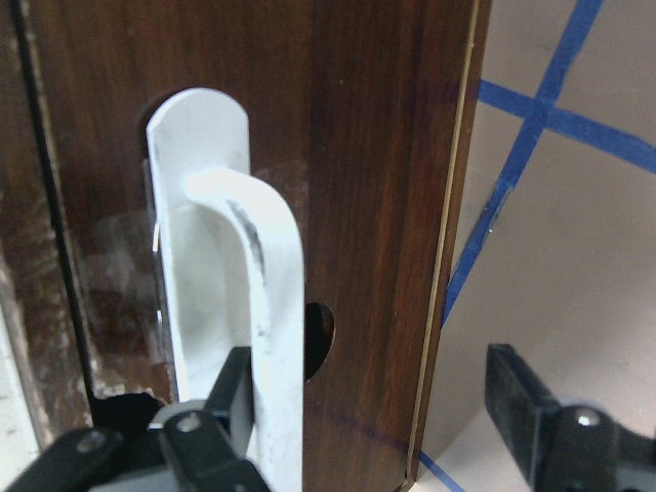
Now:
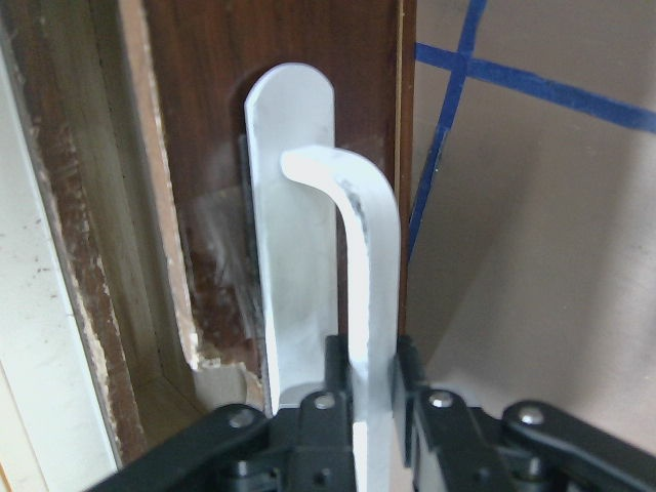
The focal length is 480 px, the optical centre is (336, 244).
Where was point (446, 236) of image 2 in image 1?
[494, 305]
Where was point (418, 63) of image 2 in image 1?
[481, 103]
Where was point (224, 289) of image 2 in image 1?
moved
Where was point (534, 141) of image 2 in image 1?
[627, 216]
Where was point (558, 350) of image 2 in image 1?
hidden
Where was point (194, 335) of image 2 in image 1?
moved
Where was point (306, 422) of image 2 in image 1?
on the gripper
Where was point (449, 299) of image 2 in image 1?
hidden
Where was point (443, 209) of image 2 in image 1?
[494, 275]
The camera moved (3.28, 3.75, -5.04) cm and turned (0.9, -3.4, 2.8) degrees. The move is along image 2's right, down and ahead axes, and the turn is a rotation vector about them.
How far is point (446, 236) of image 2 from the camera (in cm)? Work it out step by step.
In image 1: (494, 305)
Lens distortion: small
Without the rotation = (494, 305) rotated by (-0.9, 3.4, -2.8) degrees = (530, 305)
Disparity in x = 530 - 446 = 84 px
Pixels from centre = 530 - 336 = 194 px
Depth = (focal length * move right - pixels from centre * move ahead) / disparity = (480 * 3.28 - 194 * (-5.04)) / 84 = (1574.4 - (-977.76)) / 84 = 2552.16 / 84 = 30.4 cm
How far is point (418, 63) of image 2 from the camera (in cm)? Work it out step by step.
In image 1: (481, 103)
Lens distortion: small
Without the rotation = (481, 103) rotated by (-0.9, 3.4, -2.8) degrees = (505, 101)
Disparity in x = 505 - 418 = 87 px
Pixels from centre = 505 - 336 = 169 px
Depth = (focal length * move right - pixels from centre * move ahead) / disparity = (480 * 3.28 - 169 * (-5.04)) / 87 = (1574.4 - (-851.76)) / 87 = 2426.16 / 87 = 27.9 cm
